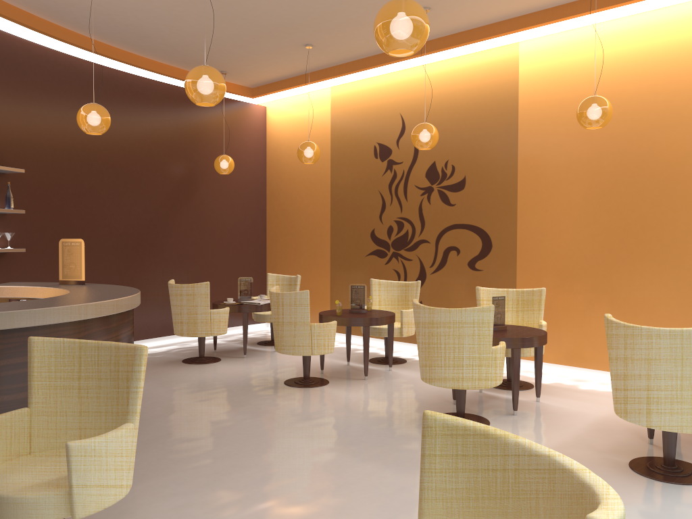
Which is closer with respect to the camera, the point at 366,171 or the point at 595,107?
the point at 595,107

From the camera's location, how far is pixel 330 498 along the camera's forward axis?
3.49 metres

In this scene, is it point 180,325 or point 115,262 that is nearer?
point 180,325

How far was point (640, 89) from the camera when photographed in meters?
6.22

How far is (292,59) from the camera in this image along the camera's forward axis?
27.0 feet

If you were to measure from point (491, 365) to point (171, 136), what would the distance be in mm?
6140

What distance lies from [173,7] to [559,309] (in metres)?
5.41

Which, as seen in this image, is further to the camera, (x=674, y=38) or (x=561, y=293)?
(x=561, y=293)

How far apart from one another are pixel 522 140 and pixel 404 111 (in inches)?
72.2

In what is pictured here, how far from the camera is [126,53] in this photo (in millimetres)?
7892

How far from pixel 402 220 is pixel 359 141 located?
4.69ft

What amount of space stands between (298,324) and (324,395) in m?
0.74

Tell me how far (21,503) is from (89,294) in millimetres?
2227

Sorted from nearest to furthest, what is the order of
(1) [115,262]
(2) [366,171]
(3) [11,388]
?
(3) [11,388] < (1) [115,262] < (2) [366,171]

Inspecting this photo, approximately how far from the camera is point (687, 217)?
5.95 metres

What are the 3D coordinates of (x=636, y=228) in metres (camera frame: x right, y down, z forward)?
(3.04, -0.32, 6.27)

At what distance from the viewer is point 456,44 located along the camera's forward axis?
7.18 meters

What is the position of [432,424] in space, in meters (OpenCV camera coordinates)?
(0.24, 0.46, 1.66)

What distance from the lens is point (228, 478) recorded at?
3.79m

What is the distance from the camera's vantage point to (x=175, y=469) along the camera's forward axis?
3.93m

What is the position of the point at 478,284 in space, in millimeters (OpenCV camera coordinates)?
(1669, 319, 7534)

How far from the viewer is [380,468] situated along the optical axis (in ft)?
13.0

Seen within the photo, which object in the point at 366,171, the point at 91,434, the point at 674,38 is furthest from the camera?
the point at 366,171
